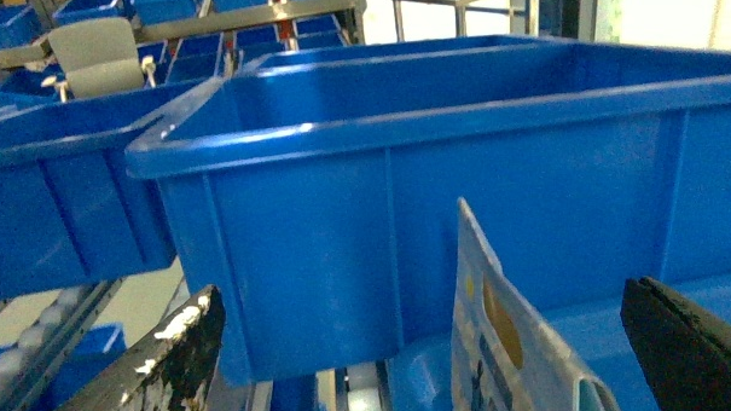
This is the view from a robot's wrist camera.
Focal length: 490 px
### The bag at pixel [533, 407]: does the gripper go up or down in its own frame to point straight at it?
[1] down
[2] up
1

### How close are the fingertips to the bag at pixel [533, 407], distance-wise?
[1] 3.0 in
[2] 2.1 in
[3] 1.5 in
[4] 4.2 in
1

